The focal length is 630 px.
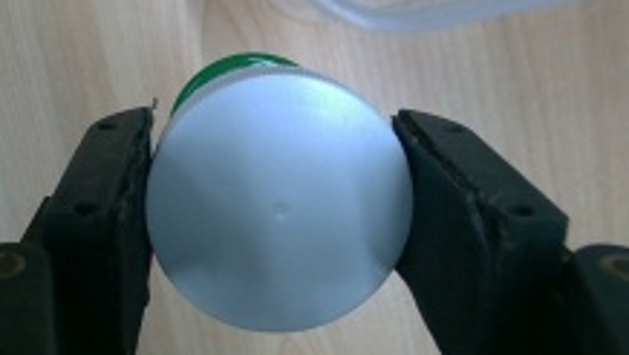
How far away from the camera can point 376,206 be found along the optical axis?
0.094 meters

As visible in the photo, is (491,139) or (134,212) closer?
(134,212)

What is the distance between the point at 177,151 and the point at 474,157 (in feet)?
0.134

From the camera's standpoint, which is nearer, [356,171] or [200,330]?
[356,171]

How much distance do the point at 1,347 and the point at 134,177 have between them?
0.032 metres

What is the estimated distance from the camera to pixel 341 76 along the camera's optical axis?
0.861ft

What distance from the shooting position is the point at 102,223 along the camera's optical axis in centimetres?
7.1

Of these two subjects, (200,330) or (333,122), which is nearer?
(333,122)

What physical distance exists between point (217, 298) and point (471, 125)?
0.205m

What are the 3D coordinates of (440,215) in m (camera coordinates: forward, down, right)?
(0.088, 0.005, 0.016)

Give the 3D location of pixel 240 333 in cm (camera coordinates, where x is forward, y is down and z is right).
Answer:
(27.6, 6.7, -3.3)

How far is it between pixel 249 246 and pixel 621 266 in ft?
0.149

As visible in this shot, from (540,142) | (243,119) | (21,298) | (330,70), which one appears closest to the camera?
(21,298)

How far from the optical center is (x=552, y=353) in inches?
3.11

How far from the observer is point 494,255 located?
0.077 metres

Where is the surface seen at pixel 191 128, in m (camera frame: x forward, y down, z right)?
(0.086, -0.007, -0.017)

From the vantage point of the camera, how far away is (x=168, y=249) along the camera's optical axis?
90mm

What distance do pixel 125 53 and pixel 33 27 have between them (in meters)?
0.038

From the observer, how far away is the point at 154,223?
0.292 ft

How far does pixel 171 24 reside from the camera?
0.244m

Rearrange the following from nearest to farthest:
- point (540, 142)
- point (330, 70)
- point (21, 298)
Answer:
1. point (21, 298)
2. point (330, 70)
3. point (540, 142)

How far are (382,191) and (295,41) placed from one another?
0.566 ft

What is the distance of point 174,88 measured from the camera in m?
0.249
